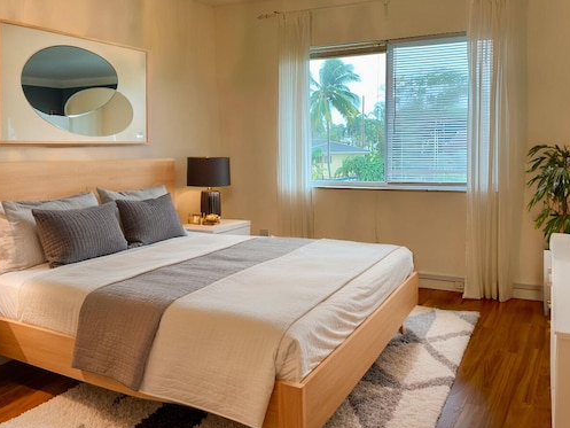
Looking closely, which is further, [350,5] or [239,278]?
[350,5]

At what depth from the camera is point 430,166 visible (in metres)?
4.64

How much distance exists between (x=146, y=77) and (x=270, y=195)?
1.67m

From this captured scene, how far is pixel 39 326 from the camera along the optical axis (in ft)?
8.80

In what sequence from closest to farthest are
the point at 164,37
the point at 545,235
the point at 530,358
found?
the point at 530,358 < the point at 545,235 < the point at 164,37

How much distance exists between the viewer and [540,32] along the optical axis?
13.4 feet

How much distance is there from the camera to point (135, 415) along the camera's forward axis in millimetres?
2526

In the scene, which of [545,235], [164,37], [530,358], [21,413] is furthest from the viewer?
[164,37]

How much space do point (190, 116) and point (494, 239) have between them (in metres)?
2.96

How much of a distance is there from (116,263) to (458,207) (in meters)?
2.87

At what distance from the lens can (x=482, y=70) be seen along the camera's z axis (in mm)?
4194

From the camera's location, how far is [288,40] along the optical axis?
4.98 metres

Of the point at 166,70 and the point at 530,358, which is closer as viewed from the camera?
the point at 530,358

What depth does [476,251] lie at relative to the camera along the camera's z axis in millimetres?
4327

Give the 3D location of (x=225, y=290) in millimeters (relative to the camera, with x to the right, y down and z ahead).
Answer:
(-274, 354, 2444)

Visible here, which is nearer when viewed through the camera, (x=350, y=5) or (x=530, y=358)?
(x=530, y=358)

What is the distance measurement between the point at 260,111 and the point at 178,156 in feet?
3.18

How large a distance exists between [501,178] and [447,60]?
112 centimetres

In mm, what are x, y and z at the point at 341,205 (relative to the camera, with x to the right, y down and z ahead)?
(534, -76, 4999)

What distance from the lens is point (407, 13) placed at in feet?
14.9

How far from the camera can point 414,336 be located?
348 centimetres

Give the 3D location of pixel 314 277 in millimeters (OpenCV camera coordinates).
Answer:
(153, 323, 2704)

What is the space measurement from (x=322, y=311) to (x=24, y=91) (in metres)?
2.53
